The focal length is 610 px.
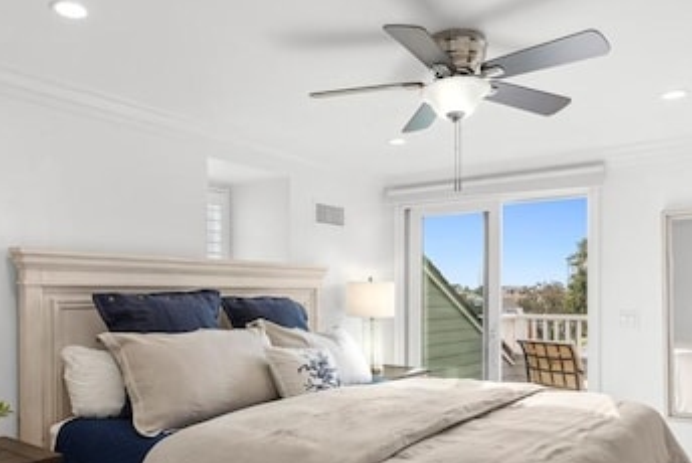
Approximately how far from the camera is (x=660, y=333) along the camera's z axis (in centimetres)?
412

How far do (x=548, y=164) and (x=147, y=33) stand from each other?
310cm

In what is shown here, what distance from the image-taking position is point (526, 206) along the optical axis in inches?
203

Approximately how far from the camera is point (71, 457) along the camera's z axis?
7.76 feet

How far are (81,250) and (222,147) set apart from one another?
1.17m

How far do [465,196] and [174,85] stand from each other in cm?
266

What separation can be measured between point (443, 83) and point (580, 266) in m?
2.87

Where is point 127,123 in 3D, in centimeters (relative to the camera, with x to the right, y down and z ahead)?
(-119, -57, 337)

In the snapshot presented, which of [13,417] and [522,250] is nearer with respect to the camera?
[13,417]

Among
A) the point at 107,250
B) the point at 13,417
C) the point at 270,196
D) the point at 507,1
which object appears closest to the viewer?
the point at 507,1

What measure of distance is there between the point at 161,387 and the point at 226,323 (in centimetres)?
113

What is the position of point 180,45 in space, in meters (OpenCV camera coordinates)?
(-0.69, -0.76, 2.61)

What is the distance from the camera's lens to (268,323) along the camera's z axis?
329 cm

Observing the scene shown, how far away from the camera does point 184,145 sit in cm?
367

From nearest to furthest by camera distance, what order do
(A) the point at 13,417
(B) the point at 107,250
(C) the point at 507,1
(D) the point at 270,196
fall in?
(C) the point at 507,1 → (A) the point at 13,417 → (B) the point at 107,250 → (D) the point at 270,196

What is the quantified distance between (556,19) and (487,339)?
312cm

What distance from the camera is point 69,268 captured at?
290cm

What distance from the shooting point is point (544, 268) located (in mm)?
5045

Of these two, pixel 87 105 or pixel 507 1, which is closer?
pixel 507 1

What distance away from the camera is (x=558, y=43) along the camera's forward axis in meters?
2.14

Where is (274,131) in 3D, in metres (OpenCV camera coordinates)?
(-0.45, -0.61, 3.91)

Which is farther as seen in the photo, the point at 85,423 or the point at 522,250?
the point at 522,250

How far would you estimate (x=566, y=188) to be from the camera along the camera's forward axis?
178 inches
